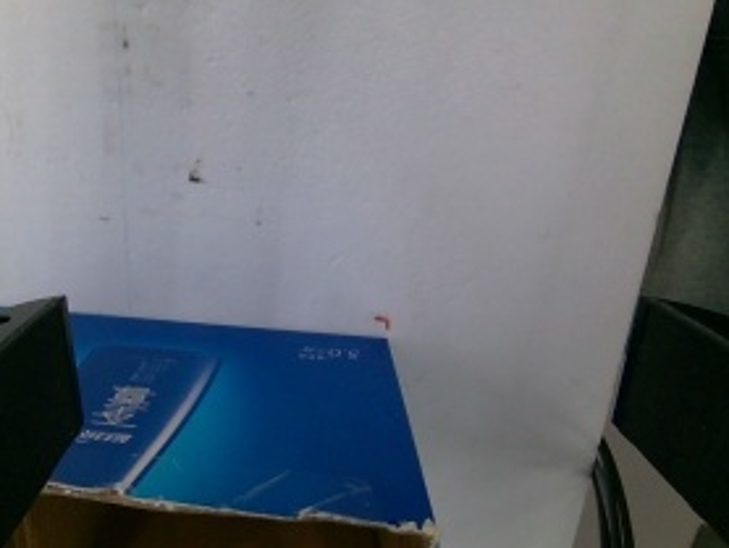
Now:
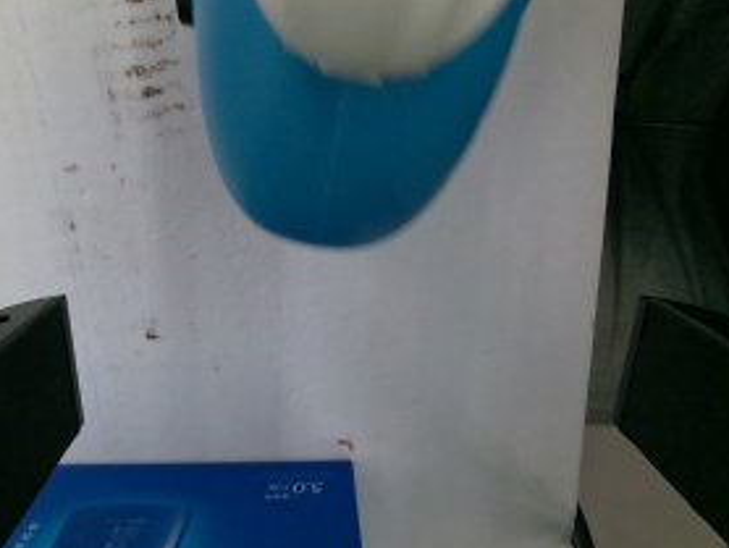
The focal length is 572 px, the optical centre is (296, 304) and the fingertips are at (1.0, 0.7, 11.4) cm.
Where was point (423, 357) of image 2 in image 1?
[477, 234]
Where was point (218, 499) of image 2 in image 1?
[250, 352]
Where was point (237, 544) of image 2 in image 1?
[272, 387]
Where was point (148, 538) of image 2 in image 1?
[177, 374]
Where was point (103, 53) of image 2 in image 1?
out of view
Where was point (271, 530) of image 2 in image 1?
[308, 381]
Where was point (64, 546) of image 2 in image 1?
[89, 371]
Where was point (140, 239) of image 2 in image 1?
[196, 68]
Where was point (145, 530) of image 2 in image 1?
[174, 368]
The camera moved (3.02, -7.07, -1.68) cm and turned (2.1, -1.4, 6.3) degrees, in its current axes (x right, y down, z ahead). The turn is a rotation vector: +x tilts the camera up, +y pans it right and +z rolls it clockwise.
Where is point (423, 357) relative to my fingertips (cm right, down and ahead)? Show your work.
Same point in image 1: (477, 234)
Lens distortion: small
Corrected for the turn = (477, 234) rotated by (-2.1, 1.4, -6.3) degrees = (484, 234)
Parallax in y = 234 - 357 = -123 px
Pixels from centre = 234 - 304 = -70 px
Depth = (focal length × move down - pixels from centre × move ahead) / parallax = (572 × (-7.07) - (-70) × (-1.68)) / (-123) = (-4044.04 - 117.6) / (-123) = -4161.64 / (-123) = 33.8 cm
Right of the camera = (x - centre x) × depth / focal length = (423 - 296) × 33.8 / 572 = 7.5 cm
Down from the camera = (y - centre y) × depth / focal length = (357 - 304) × 33.8 / 572 = 3.1 cm
Offset = (right, down, depth) - fingertips = (7.5, 3.1, 33.8) - (1.0, 0.7, 11.4) = (6.5, 2.4, 22.4) cm
Between the fingers? no
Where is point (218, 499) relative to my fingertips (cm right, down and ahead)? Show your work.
Same point in image 1: (250, 352)
Lens distortion: small
Corrected for the turn = (250, 352) rotated by (-2.1, 1.4, -6.3) degrees = (271, 377)
Parallax in y = 377 - 499 = -122 px
Pixels from centre = 377 - 304 = 73 px
Depth = (focal length × move down - pixels from centre × move ahead) / parallax = (572 × (-7.07) - 73 × (-1.68)) / (-122) = (-4044.04 - (-122.64)) / (-122) = -3921.4 / (-122) = 32.1 cm
Right of the camera = (x - centre x) × depth / focal length = (218 - 296) × 32.1 / 572 = -4.4 cm
Down from the camera = (y - centre y) × depth / focal length = (499 - 304) × 32.1 / 572 = 10.9 cm
Offset = (right, down, depth) - fingertips = (-4.4, 10.9, 32.1) - (1.0, 0.7, 11.4) = (-5.4, 10.2, 20.7) cm
Between the fingers? no
